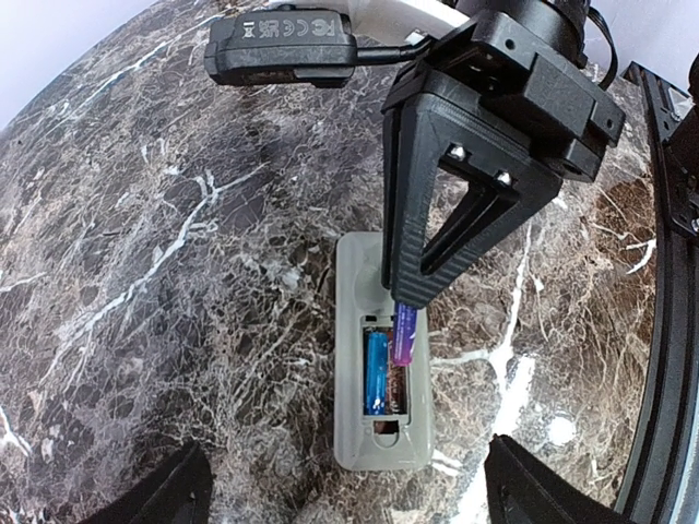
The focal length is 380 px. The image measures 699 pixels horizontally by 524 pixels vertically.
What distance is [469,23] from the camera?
3.78 inches

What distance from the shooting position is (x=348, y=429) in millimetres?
165

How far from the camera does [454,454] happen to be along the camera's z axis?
0.576ft

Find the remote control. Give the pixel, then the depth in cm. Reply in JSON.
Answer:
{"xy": [384, 431], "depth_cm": 16.4}

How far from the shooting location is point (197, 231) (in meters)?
0.241

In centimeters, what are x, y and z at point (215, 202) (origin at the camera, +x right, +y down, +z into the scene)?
(-8.7, -4.3, 25.2)

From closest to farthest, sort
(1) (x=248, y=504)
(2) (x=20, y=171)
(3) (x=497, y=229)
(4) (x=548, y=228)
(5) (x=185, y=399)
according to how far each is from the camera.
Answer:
(3) (x=497, y=229)
(1) (x=248, y=504)
(5) (x=185, y=399)
(4) (x=548, y=228)
(2) (x=20, y=171)

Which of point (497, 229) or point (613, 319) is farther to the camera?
point (613, 319)

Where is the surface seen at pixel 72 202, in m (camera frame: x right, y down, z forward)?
(-0.226, -0.052, 0.259)

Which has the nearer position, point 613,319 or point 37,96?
point 613,319

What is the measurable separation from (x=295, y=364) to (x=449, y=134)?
0.470 ft

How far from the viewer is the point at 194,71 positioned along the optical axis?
1.091 feet

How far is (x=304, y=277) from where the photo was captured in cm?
22.5

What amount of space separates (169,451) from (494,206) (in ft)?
0.672

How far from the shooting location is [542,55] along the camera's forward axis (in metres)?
0.088

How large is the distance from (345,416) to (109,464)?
0.146 meters

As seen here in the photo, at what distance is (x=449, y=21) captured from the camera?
0.106 m

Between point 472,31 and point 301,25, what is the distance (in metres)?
0.056
